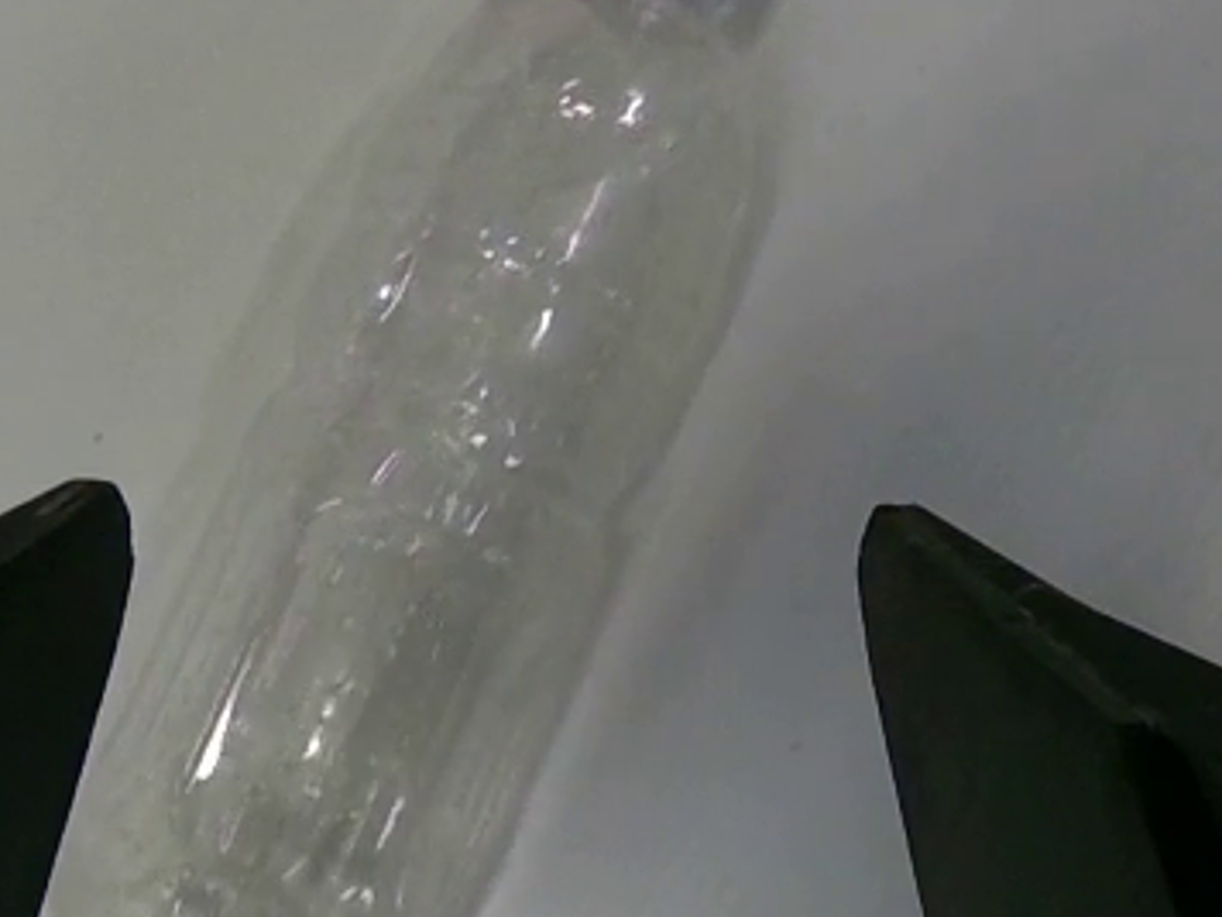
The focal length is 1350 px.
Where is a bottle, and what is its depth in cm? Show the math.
Location: (310, 781)
Edges: (288, 355), (634, 499)
Span in pixels = √((634 - 288)² + (499 - 355)²) = 375 px
Actual span ≈ 7.4 cm
Depth = focal length · actual span / span in pixels = 1350 · 7.4 / 375 = 26.6 cm
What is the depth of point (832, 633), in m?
0.25
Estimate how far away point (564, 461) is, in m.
0.26
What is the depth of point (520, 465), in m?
0.26
